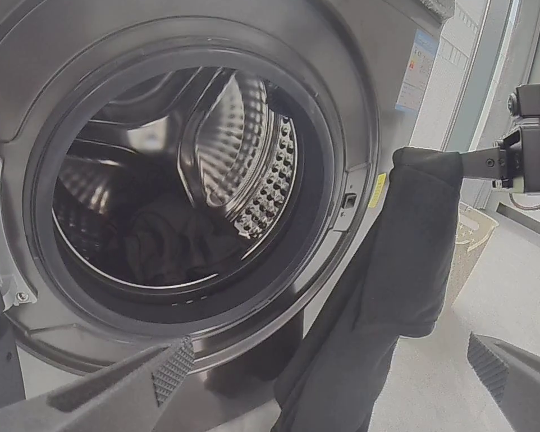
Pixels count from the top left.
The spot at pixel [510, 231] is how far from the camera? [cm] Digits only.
167.6
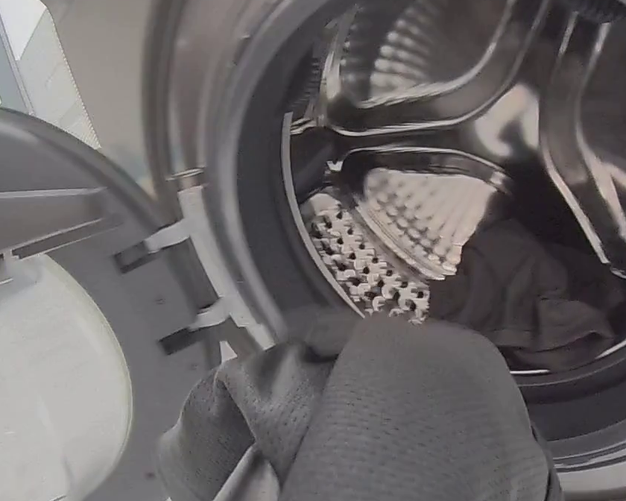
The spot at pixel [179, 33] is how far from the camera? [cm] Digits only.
21.7
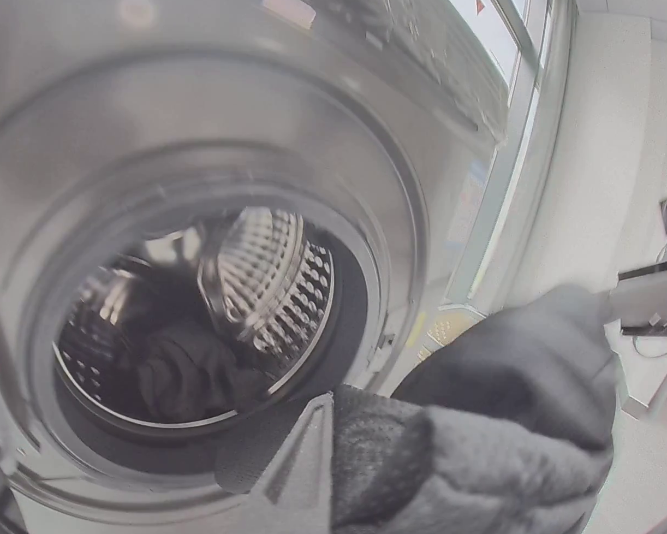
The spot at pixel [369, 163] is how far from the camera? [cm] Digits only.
21.6
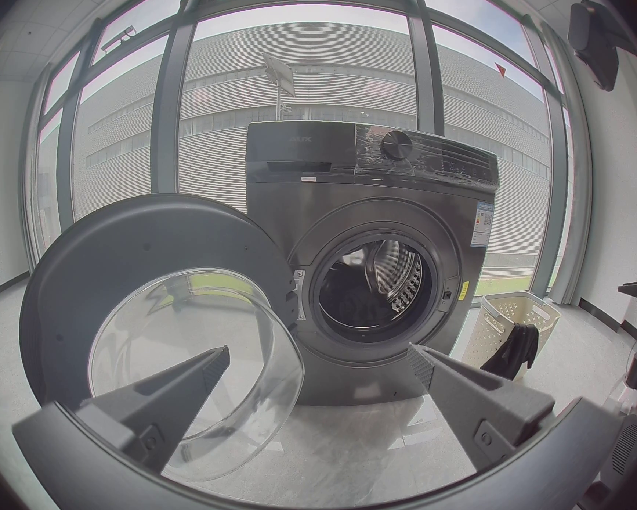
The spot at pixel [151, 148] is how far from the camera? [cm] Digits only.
74.7
